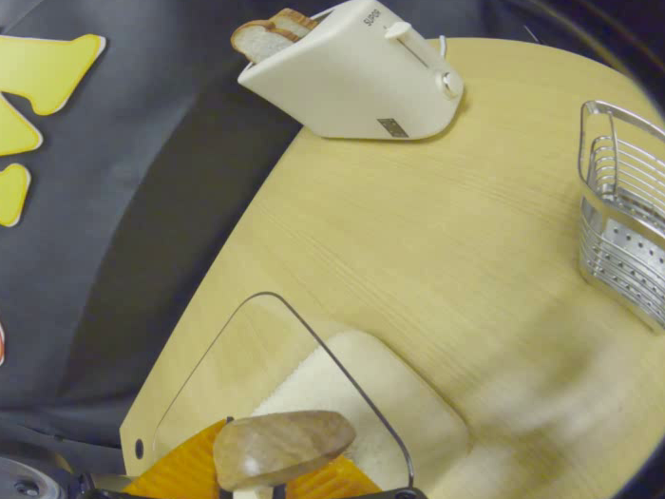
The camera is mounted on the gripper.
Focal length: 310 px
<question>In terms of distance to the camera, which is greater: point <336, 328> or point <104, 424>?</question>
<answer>point <104, 424></answer>
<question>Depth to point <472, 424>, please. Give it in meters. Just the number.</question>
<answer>0.177</answer>
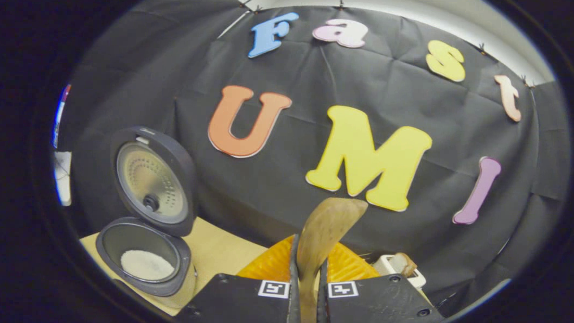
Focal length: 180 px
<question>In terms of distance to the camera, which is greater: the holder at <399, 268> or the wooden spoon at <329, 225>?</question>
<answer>holder</answer>
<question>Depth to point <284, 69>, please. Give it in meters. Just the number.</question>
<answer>0.643</answer>
